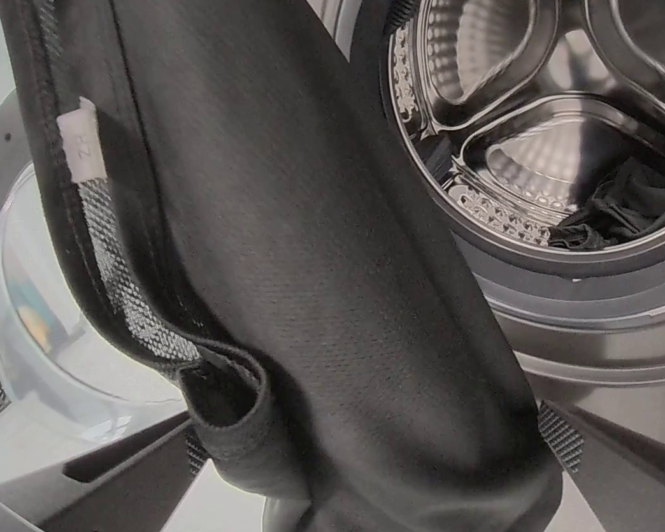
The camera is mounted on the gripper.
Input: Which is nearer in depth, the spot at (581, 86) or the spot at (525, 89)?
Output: spot at (581, 86)
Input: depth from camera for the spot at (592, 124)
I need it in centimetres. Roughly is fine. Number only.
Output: 33
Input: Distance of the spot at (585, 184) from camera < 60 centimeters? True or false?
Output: true
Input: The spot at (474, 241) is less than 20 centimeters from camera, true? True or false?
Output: false
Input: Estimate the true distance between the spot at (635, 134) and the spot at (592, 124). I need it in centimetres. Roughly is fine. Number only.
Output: 6
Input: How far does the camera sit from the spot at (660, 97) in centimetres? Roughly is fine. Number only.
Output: 25
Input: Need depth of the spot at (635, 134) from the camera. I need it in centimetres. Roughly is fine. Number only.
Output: 29
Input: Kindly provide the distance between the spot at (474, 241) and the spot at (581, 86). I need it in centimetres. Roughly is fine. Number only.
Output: 27
